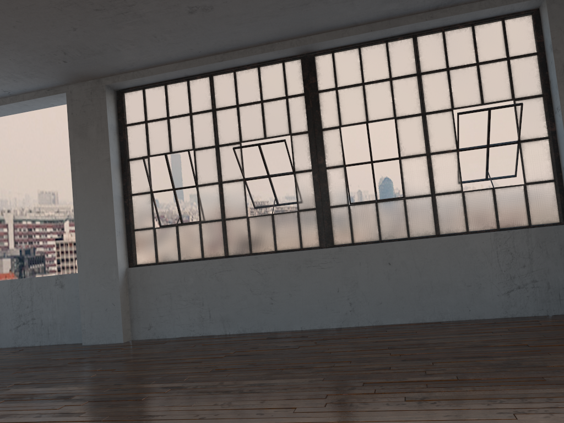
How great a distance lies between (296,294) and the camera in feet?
18.2

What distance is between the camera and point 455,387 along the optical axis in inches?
108

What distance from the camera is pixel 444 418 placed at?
7.48 feet

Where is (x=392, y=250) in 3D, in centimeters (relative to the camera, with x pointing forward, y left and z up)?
(531, -120, -27)

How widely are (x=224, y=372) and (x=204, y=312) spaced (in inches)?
83.6

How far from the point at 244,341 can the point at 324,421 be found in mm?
2731

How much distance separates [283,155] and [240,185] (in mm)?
677

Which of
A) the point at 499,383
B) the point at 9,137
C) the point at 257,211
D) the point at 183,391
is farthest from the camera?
the point at 257,211

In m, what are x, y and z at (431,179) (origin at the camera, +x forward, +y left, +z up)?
(5.29, -1.62, 0.49)

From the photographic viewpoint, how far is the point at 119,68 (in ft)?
19.2

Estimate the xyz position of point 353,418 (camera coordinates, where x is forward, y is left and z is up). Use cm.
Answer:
(239, -35, -95)

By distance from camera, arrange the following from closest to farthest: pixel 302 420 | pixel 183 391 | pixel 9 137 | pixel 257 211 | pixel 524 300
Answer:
pixel 302 420, pixel 183 391, pixel 524 300, pixel 9 137, pixel 257 211

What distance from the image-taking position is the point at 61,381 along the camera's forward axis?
3947mm

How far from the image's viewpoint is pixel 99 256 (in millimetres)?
5959

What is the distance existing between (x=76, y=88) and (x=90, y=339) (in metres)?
3.12

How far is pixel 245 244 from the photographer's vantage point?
19.0 ft

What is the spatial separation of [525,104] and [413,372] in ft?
11.2

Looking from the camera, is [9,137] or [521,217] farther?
[9,137]

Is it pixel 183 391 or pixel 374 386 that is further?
pixel 183 391

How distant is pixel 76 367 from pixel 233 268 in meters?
1.97

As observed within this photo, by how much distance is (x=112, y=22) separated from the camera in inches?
187

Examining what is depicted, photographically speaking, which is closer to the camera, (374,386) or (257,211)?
(374,386)

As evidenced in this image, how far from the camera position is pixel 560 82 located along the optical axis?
4.82 m
